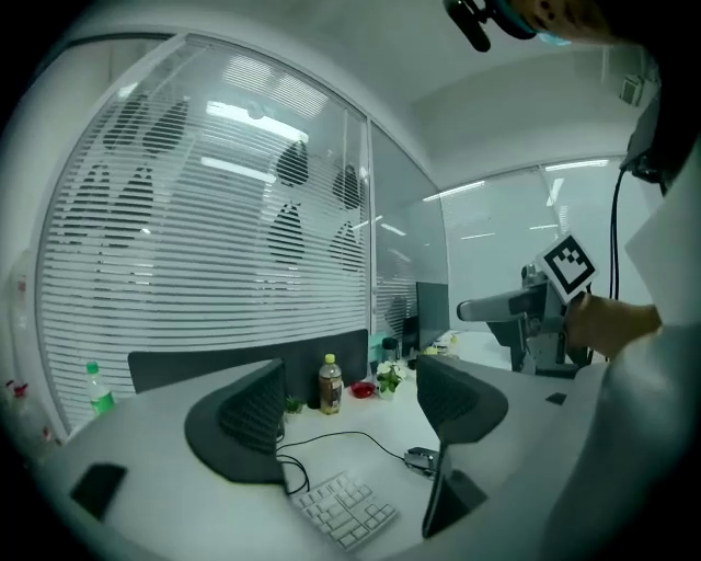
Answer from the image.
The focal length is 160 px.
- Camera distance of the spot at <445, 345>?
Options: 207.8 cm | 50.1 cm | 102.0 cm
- 102.0 cm
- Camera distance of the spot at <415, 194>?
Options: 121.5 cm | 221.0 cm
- 121.5 cm
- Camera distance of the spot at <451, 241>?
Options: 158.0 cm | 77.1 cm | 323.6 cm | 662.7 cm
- 158.0 cm
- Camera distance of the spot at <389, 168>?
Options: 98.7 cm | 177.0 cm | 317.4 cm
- 98.7 cm
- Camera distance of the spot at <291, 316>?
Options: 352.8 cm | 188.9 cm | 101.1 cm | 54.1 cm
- 54.1 cm
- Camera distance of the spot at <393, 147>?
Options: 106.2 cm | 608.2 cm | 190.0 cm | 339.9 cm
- 106.2 cm
